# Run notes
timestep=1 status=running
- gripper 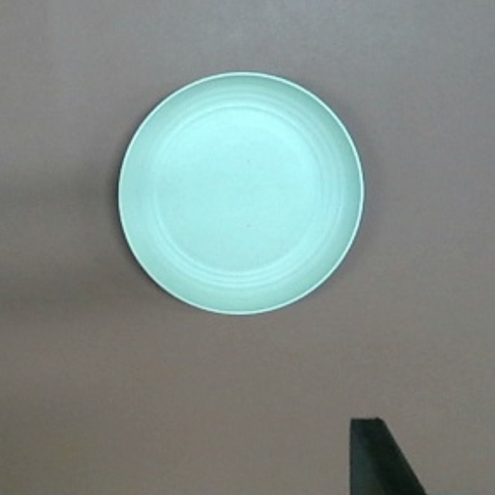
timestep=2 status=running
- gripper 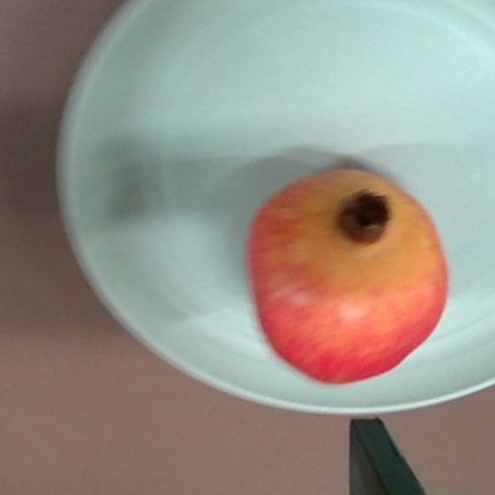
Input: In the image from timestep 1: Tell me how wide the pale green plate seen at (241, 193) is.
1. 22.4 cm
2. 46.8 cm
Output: 1.
